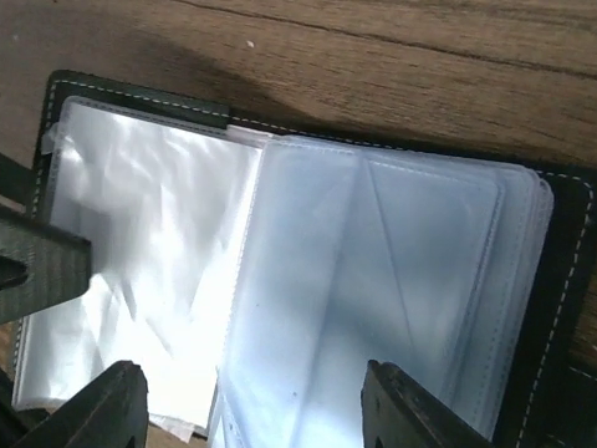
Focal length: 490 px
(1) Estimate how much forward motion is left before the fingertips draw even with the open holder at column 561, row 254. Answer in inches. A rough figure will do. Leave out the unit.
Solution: 1
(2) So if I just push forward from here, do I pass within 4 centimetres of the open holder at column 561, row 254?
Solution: No
